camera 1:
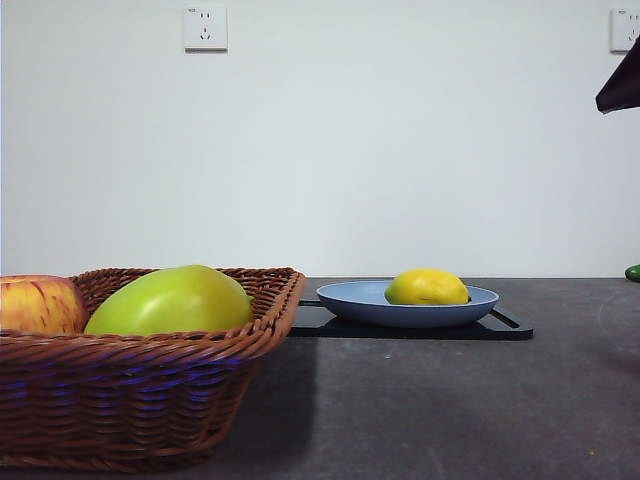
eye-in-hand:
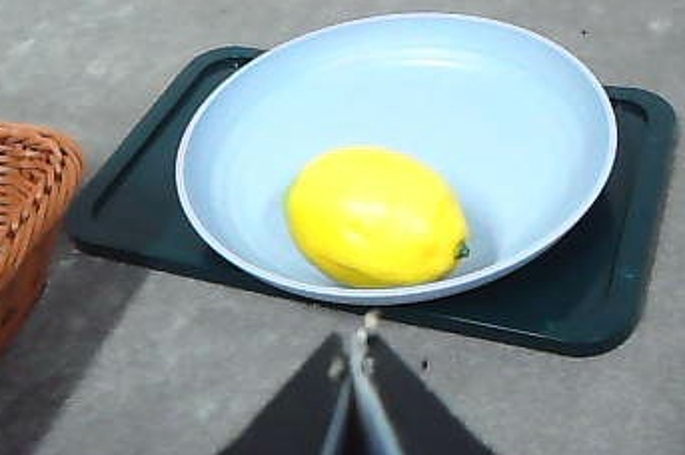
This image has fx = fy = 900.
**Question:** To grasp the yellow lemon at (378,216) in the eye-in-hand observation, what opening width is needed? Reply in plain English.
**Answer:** The width of the yellow lemon at (378,216) in the eye-in-hand observation is 0.070 meters.

